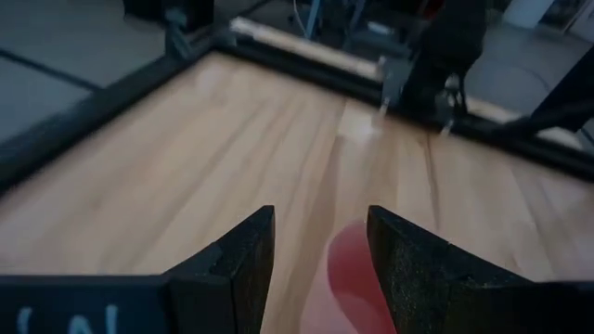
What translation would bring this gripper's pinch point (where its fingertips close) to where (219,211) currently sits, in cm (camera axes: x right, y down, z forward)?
(-8.7, 2.1, 17.9)

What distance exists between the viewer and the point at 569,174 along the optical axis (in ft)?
1.65

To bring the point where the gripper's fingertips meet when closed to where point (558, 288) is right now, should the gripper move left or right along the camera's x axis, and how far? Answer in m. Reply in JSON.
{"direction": "right", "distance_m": 0.024}

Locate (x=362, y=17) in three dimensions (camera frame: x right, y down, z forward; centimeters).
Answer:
(54.4, -131.4, 256.9)

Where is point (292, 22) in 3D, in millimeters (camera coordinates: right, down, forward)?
(-60, -1382, 2808)

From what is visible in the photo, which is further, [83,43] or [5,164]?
[83,43]

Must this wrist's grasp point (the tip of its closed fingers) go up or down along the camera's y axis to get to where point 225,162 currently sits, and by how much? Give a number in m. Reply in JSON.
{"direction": "up", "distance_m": 0.027}

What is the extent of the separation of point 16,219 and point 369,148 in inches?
15.01

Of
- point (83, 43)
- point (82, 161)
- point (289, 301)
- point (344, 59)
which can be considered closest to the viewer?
point (289, 301)

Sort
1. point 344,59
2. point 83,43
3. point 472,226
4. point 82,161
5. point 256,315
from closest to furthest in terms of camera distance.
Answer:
1. point 256,315
2. point 82,161
3. point 472,226
4. point 344,59
5. point 83,43

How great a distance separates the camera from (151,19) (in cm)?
257.9

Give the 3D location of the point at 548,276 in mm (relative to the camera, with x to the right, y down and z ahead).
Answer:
(274, 116, 326)

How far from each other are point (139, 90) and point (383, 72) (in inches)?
16.02

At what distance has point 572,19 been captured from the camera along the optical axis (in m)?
3.66

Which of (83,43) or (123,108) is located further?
(83,43)

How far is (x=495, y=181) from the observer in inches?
17.22

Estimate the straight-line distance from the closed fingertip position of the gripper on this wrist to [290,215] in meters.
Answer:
0.20

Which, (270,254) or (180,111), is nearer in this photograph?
(270,254)

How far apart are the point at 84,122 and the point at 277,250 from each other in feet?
0.82

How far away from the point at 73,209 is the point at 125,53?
226.0 centimetres

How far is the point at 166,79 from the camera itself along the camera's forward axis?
427 millimetres

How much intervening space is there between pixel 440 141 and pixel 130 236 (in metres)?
0.45

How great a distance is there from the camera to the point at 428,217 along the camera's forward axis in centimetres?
34.9

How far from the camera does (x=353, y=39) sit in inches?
101.74

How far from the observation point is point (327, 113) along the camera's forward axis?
0.47 m

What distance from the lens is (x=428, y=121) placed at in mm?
493

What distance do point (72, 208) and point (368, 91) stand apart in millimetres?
440
